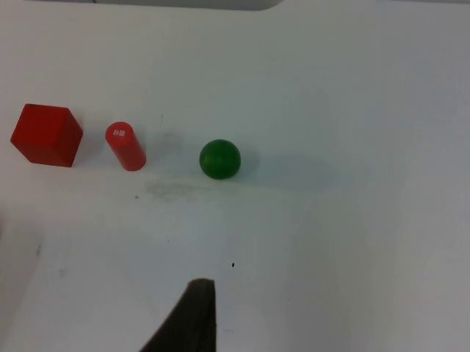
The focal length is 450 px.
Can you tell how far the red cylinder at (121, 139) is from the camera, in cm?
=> roughly 45.4 centimetres
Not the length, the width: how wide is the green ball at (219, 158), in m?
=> roughly 0.043 metres
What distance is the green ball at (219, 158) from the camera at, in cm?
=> roughly 46.5 centimetres
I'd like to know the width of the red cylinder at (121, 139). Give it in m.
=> roughly 0.026 metres
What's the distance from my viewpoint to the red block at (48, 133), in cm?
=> roughly 47.1 centimetres
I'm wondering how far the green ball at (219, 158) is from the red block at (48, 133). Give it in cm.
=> roughly 18.0 centimetres
